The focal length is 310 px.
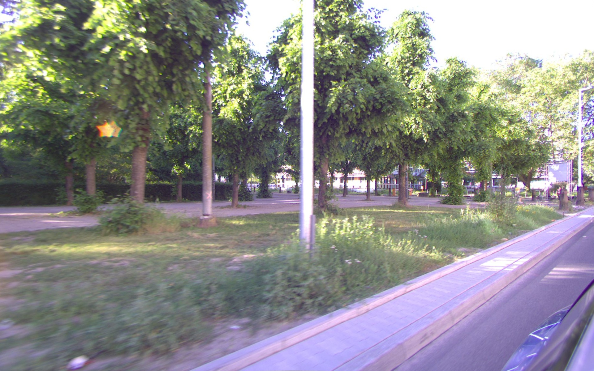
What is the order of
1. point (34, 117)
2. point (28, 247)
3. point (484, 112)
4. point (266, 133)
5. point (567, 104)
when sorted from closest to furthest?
point (28, 247)
point (34, 117)
point (266, 133)
point (484, 112)
point (567, 104)

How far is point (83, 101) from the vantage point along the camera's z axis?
848cm

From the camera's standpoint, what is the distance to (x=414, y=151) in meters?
16.5

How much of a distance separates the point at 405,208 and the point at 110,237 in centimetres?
1315

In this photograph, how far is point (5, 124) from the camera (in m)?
11.2

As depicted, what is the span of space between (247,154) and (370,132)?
7.61 m

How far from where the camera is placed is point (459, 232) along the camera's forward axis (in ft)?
23.3

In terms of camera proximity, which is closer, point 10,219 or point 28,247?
point 28,247

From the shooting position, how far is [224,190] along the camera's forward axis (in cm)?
3019

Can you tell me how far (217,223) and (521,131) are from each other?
31.7 meters

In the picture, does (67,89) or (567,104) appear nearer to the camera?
(67,89)

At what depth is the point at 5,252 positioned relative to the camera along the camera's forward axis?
19.0ft

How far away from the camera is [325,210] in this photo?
39.8ft

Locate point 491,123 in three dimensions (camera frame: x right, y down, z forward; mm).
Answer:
(13478, -3826, 20833)

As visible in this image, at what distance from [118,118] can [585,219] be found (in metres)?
16.1

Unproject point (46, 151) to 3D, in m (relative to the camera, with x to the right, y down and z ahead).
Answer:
(-14.49, -1.75, 18.04)

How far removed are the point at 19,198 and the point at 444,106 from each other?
27097 mm

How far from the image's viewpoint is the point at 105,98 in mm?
9210

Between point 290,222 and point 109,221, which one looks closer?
point 109,221

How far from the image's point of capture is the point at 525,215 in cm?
1047

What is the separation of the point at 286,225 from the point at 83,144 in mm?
9383

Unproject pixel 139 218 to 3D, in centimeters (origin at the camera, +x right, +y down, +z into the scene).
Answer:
(-390, 89, 782)

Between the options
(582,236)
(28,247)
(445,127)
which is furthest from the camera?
(445,127)
